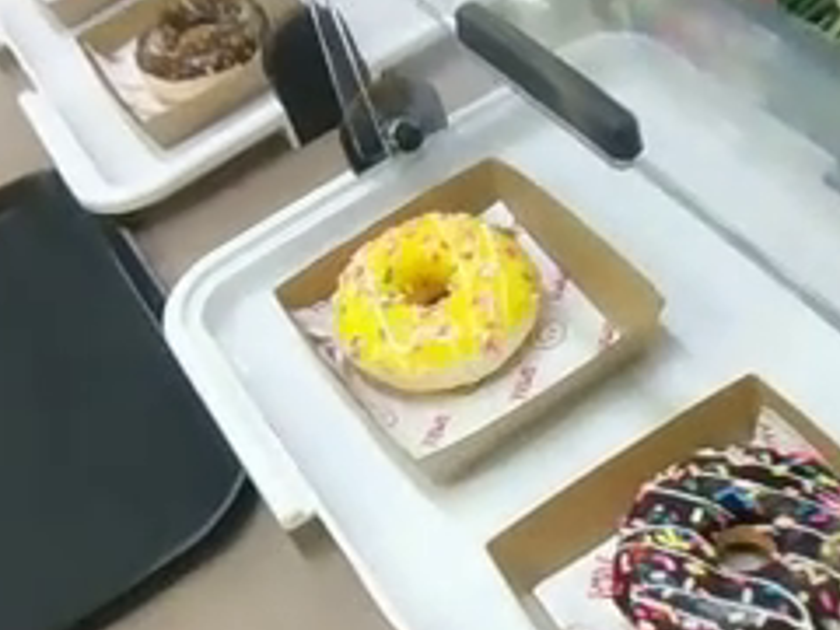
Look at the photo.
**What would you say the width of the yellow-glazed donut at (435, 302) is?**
0.093 meters

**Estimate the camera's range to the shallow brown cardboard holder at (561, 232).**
0.576 meters

